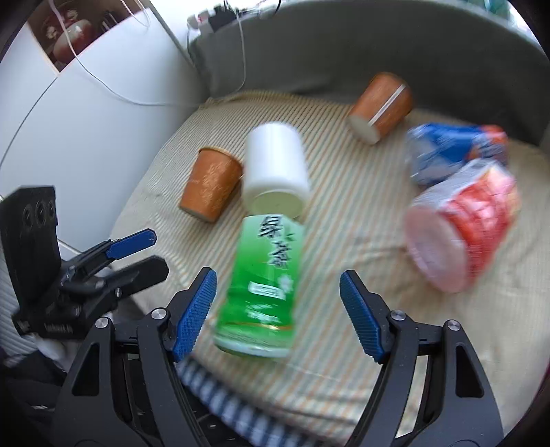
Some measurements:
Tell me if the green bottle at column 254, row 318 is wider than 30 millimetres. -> yes
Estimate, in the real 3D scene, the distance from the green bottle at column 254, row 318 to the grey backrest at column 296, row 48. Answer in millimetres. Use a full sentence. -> The green bottle at column 254, row 318 and the grey backrest at column 296, row 48 are 416 millimetres apart.
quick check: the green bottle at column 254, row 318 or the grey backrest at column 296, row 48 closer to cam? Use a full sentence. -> In this photo, of the green bottle at column 254, row 318 and the grey backrest at column 296, row 48, the one closer to the camera is the green bottle.
